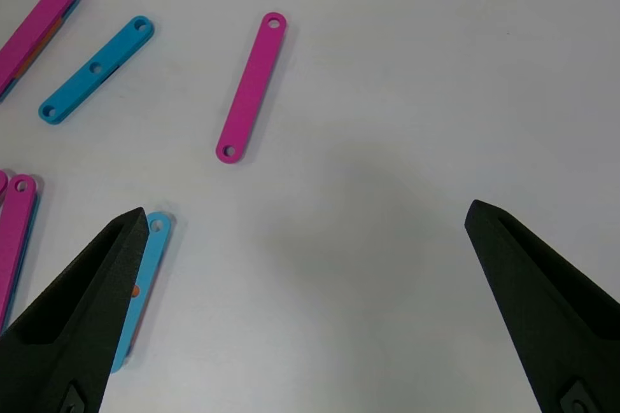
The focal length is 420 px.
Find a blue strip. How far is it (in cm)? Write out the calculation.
Position in the image: (158, 220)
Edges: (128, 351), (161, 212)
Size in the image = √((161 - 128)² + (351 - 212)²) = 143 px
Actual size ≈ 10.2 cm
Depth = focal length × actual size / size in the image = 420 × 10.2 / 143 = 30.0 cm
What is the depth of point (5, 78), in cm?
32.5
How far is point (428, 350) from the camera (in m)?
0.30
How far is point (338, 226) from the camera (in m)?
0.32
